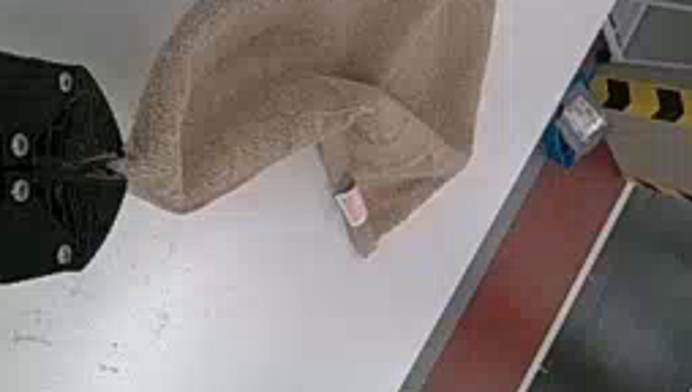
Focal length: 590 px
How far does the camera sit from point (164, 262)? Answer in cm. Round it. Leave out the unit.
33
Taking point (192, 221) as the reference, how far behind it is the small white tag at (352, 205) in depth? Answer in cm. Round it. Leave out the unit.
7
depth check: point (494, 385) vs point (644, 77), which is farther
point (494, 385)
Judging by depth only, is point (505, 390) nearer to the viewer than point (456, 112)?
No.
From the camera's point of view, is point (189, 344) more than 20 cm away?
Yes.
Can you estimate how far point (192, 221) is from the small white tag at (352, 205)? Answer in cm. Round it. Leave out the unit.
12
